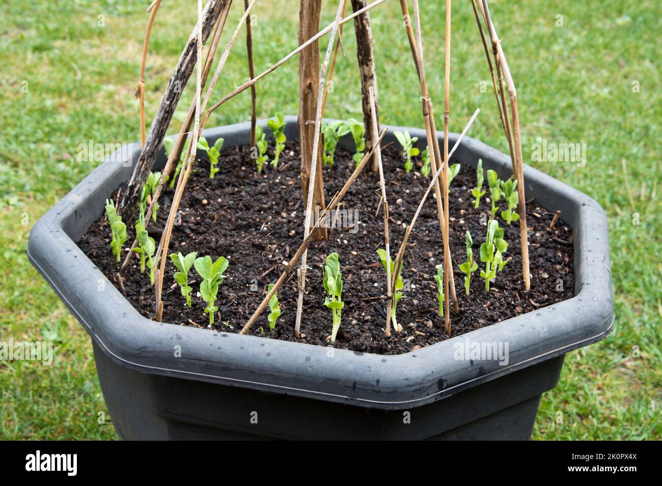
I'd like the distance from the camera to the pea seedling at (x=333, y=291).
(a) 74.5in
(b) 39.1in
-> (b) 39.1in
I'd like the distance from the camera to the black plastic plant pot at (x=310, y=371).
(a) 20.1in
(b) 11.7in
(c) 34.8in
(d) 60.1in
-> (c) 34.8in
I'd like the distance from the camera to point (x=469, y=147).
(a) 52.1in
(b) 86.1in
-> (a) 52.1in
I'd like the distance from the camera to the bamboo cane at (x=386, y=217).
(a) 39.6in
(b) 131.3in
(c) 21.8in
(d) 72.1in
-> (a) 39.6in
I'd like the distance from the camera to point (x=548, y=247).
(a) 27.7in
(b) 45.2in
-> (b) 45.2in
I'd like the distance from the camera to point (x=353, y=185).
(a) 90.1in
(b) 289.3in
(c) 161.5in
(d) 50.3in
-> (d) 50.3in
